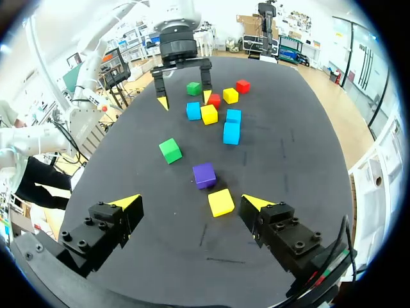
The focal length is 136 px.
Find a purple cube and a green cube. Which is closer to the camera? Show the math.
Purple cube: pixel (204, 175), depth ~ 19.9 cm
Green cube: pixel (171, 150), depth ~ 23.4 cm
Depths: 19.9 < 23.4
Answer: purple cube
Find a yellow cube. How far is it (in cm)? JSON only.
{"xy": [221, 202], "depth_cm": 17.1}
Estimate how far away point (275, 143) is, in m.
0.249
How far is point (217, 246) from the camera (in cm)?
15.8
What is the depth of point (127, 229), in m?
0.076
